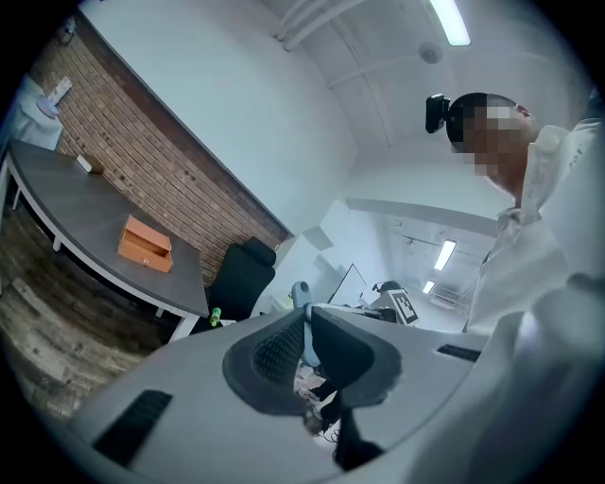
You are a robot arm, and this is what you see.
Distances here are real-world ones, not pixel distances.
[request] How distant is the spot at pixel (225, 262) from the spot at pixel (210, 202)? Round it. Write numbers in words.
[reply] Fifty-one centimetres
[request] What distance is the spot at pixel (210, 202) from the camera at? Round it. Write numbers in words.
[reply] One hundred three centimetres
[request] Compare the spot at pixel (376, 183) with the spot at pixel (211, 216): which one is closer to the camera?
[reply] The spot at pixel (211, 216)
